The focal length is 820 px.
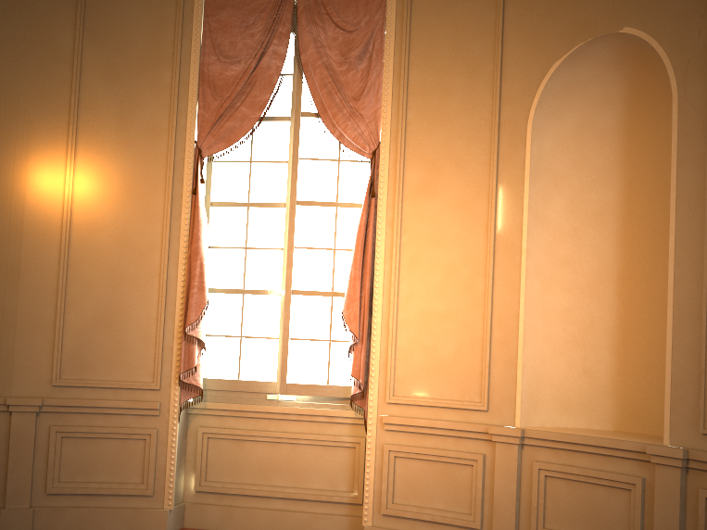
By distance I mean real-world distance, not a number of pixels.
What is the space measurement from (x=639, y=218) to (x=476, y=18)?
64.1 inches

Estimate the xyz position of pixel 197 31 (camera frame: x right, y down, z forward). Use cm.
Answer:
(-108, -161, 584)

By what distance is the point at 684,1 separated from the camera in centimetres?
429

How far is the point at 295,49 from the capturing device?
578cm

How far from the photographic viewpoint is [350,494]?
18.1ft

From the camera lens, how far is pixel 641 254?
190 inches

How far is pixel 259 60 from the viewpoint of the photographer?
5.78 m

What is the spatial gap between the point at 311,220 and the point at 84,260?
1553 millimetres

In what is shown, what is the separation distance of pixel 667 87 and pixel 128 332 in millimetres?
3739

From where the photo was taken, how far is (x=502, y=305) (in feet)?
16.2

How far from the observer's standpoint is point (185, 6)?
586cm

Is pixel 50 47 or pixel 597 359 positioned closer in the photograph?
pixel 597 359

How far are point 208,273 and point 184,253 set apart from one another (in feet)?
0.69

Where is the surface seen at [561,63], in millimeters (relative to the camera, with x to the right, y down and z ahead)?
(1228, -1184, 4874)

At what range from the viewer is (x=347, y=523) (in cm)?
548

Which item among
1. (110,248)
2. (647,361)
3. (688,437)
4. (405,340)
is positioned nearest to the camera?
(688,437)

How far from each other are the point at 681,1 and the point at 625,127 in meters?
0.87

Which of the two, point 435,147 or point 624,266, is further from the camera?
point 435,147

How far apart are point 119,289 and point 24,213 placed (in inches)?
30.9

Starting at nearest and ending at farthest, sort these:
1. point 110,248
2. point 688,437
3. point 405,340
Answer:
point 688,437 → point 405,340 → point 110,248

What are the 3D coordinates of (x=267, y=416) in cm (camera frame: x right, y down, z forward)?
(-60, 105, 569)

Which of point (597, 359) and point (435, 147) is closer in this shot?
point (597, 359)

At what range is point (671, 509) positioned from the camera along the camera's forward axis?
396 cm
